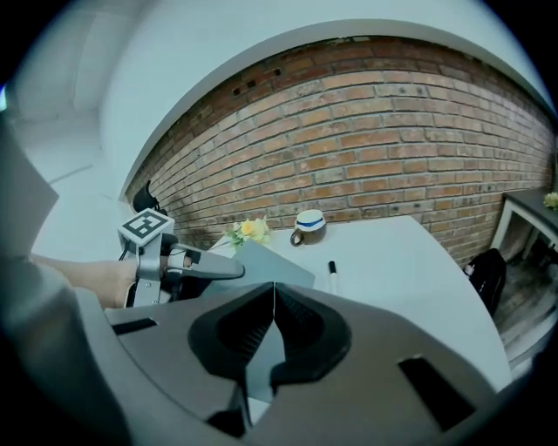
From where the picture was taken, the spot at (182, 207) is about 88.6 centimetres away.
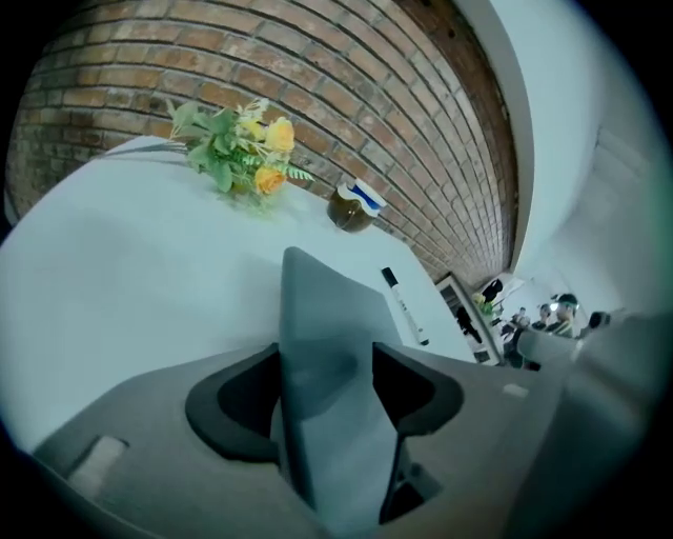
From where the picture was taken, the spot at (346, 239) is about 28.8 centimetres away.
